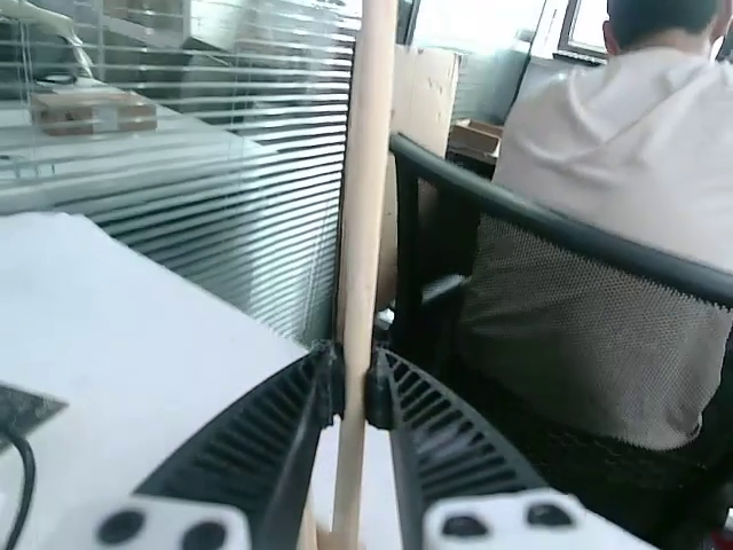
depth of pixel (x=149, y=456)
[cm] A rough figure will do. Around 36 centimeters.
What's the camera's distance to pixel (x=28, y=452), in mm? Around 341 millimeters.
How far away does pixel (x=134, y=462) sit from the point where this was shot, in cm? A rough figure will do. Close to 35 centimeters.
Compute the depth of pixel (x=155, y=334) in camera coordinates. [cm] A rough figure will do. It's roughly 47 centimeters from the lens.
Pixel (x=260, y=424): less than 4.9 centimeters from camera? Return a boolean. false
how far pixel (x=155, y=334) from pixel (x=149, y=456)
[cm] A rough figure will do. roughly 13 centimeters
